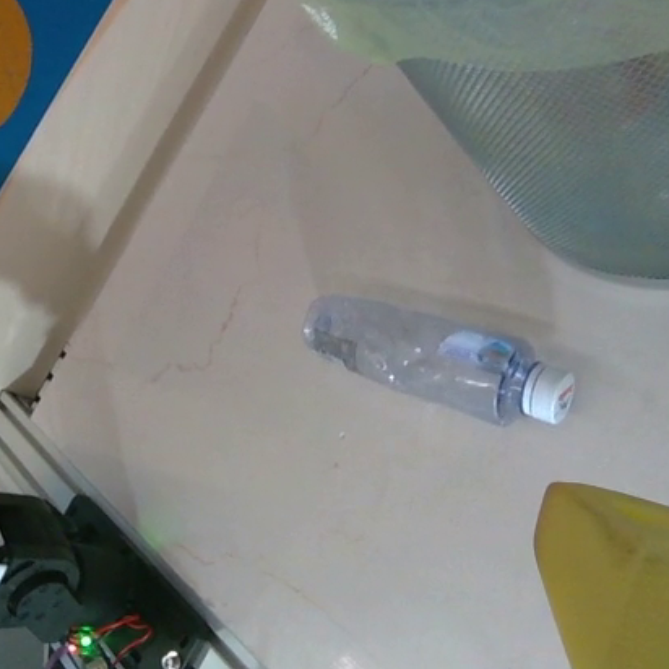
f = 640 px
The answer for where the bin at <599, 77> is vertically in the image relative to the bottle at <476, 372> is up.
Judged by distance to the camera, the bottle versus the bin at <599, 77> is farther.
